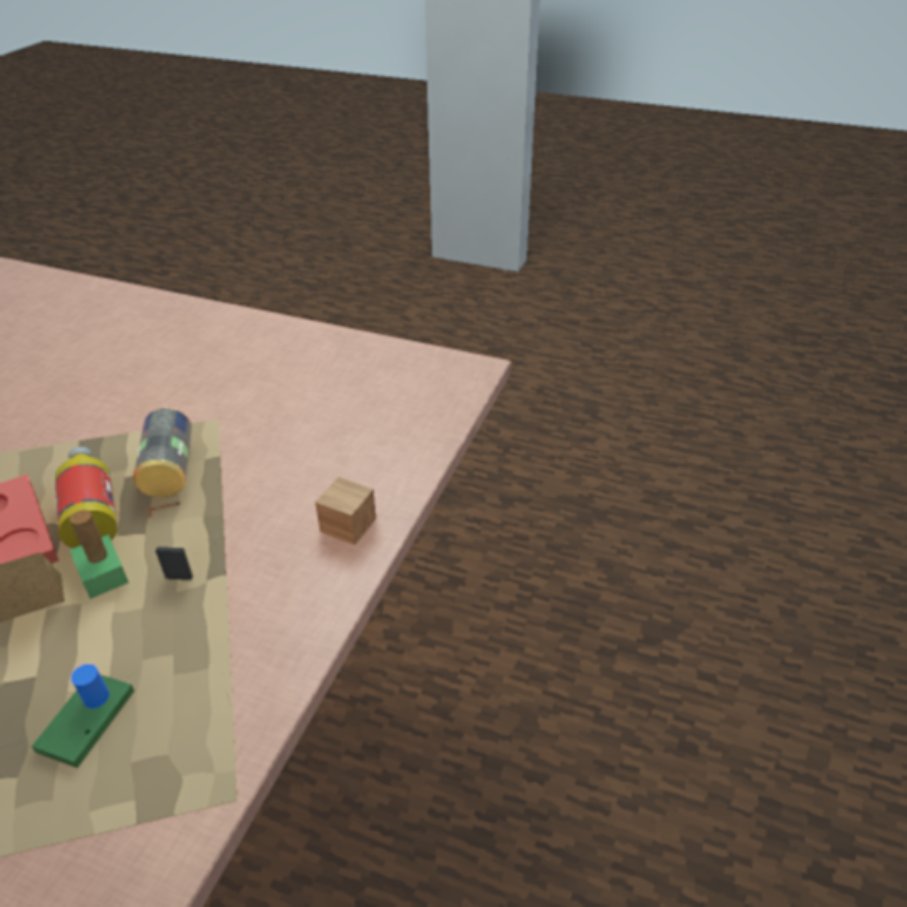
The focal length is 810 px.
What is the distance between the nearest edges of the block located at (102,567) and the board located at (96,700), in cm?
11.6 centimeters
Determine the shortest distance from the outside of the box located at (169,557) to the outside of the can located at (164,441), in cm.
13.8 centimeters
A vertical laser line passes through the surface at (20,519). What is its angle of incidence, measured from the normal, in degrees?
1°
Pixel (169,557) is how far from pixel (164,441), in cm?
19.5 centimeters
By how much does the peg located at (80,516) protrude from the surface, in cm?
6.6 centimeters
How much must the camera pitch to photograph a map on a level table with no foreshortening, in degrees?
50°
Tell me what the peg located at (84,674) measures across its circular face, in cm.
2.6 centimeters
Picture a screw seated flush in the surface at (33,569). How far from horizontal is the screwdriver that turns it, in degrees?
0°
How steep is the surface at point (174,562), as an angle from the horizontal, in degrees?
90°
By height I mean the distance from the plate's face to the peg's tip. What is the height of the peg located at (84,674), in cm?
4.1 centimeters
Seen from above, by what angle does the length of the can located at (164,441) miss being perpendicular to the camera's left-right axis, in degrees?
9°
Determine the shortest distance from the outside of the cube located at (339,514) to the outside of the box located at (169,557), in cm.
16.2 centimeters
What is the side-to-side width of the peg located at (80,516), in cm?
2.3 centimeters
